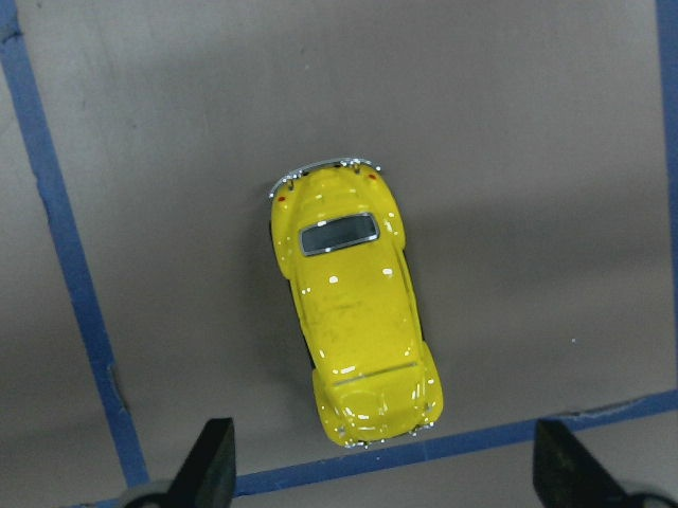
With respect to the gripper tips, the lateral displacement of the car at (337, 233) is 1.4 centimetres left.
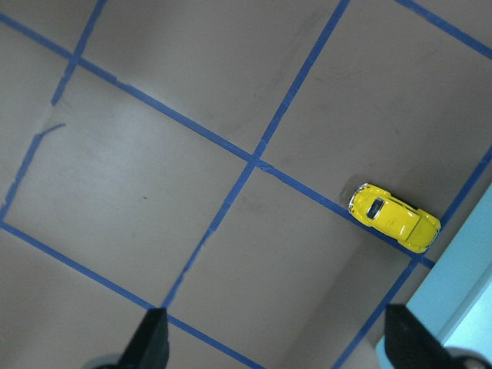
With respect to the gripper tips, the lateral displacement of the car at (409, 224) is 17.0 centimetres right.
